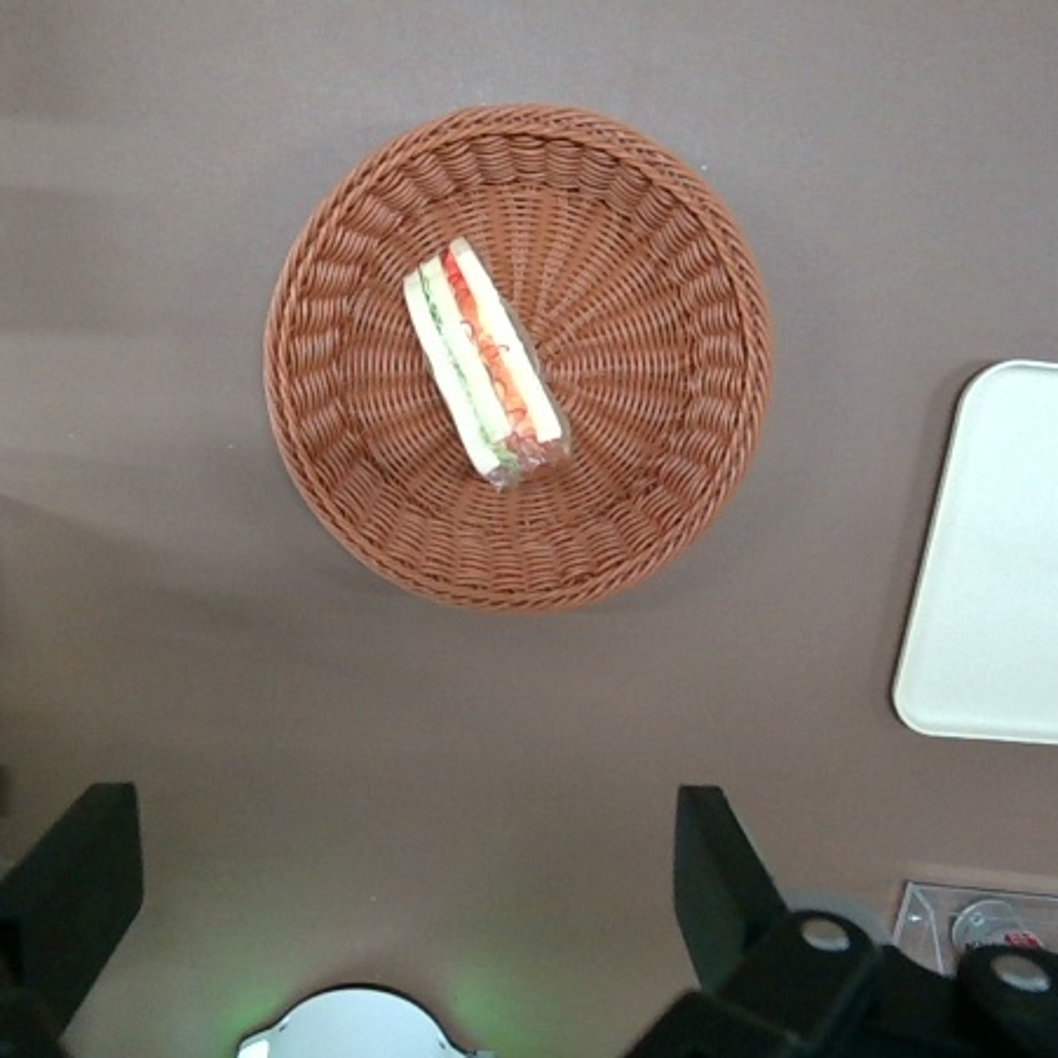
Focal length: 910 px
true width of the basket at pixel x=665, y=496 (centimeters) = 29.1
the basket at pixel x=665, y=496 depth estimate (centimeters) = 56.9
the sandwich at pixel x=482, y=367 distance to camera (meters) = 0.482
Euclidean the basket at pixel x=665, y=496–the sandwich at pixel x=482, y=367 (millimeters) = 159
